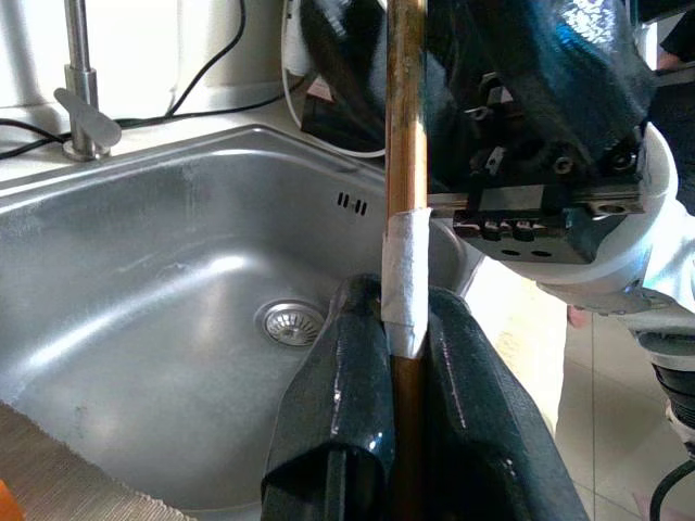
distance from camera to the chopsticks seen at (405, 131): 82 mm
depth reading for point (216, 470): 414 mm
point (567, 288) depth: 163 mm
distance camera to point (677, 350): 215 mm
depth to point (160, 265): 546 mm
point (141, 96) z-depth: 563 mm
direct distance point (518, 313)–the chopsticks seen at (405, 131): 344 mm
